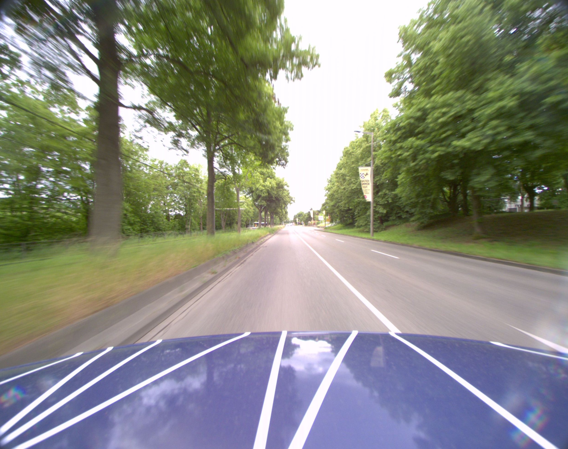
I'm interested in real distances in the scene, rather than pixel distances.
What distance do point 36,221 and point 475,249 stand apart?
27.9 meters

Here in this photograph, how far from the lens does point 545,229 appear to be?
36.2ft

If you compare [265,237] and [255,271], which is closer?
[255,271]

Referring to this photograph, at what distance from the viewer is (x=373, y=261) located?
30.3 feet

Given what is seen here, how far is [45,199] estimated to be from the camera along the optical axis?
51.0ft

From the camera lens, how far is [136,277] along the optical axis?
4.28 m

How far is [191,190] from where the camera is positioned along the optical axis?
35023 millimetres

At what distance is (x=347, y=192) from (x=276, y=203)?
574 inches

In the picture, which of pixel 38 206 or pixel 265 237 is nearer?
pixel 38 206

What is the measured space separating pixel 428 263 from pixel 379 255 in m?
2.51

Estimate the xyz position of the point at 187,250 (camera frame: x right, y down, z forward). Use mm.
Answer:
(-3057, 837, 6620)

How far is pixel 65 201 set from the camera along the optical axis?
1653 centimetres

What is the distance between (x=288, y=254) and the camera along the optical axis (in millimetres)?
12028

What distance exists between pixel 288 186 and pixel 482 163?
29.1 metres

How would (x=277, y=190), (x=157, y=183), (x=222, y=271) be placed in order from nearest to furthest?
1. (x=222, y=271)
2. (x=157, y=183)
3. (x=277, y=190)

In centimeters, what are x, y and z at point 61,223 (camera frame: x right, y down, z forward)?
(-1734, -4, 1632)

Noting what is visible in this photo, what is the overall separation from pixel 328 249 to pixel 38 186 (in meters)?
21.2

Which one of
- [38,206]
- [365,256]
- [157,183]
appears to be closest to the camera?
[365,256]

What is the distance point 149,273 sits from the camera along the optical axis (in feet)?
13.7

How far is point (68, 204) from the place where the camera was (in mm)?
20416

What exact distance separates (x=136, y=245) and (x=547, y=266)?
12.6 metres

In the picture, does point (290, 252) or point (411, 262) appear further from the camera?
point (290, 252)

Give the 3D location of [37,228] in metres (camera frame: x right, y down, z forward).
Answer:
(-17.59, 0.26, 14.96)
